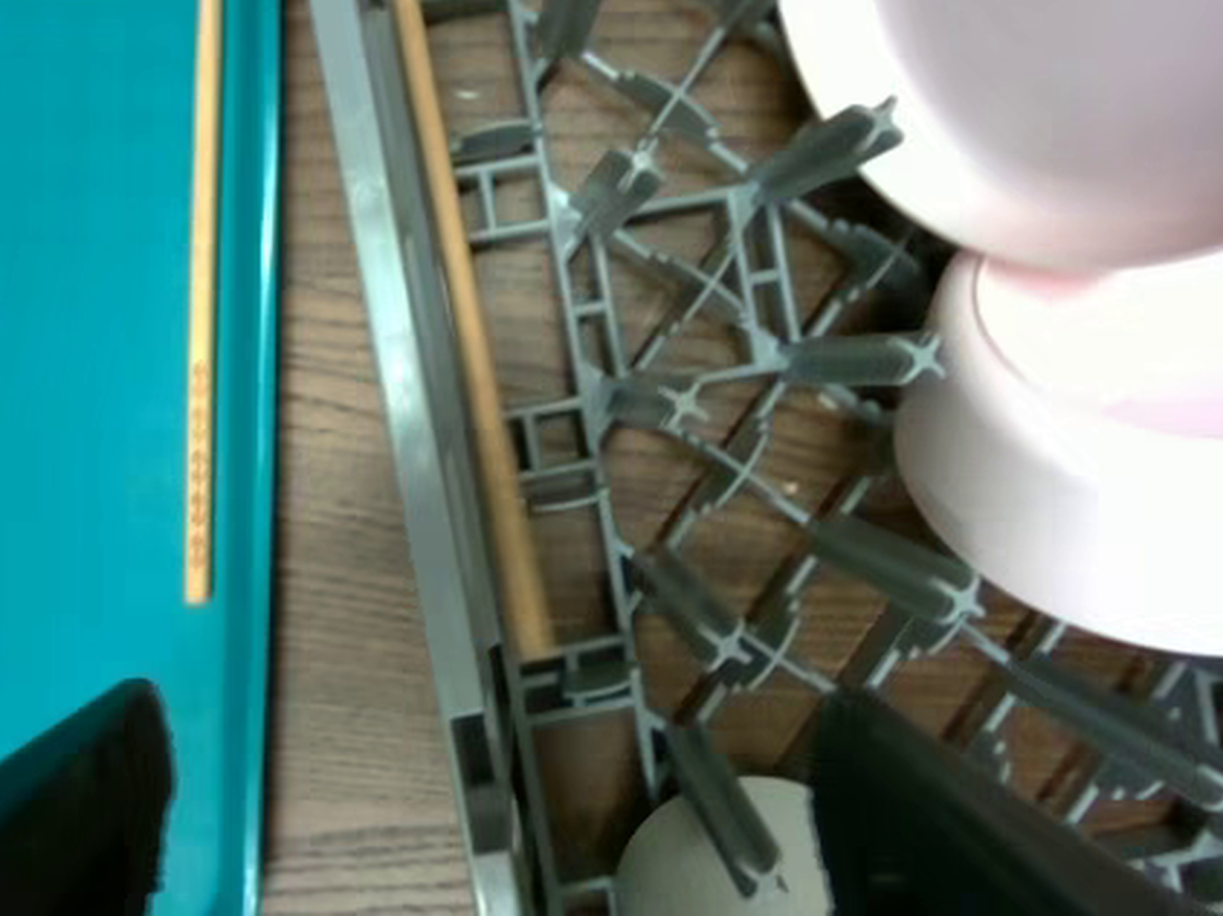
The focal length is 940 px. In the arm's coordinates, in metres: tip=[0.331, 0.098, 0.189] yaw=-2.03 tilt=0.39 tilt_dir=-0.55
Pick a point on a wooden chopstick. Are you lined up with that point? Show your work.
Wooden chopstick: pixel (517, 569)
Going straight down, the gripper lands at: (467, 481)
Gap right in the image ≈ 0.014 m
Gap up in the image ≈ -0.021 m
Image right, in the arm's axes = (cos(yaw), sin(yaw)) = (cos(-2.03), sin(-2.03)) = (-0.443, -0.896)
Image up, in the arm's axes = (-sin(yaw), cos(yaw)) = (0.896, -0.443)
Move = gap right * image right + gap up * image up = 0.014 * (-0.443, -0.896) + (-0.021) * (0.896, -0.443) = (-0.025, -0.003) m
Goal = tip + move = (0.331, 0.098) + (-0.025, -0.003) = (0.306, 0.095) m
Distance to move = sqrt((-0.025)^2 + (-0.003)^2) = 0.025 m
Lined up (within 0.02 m)? 0.025 >= 0.02, so no
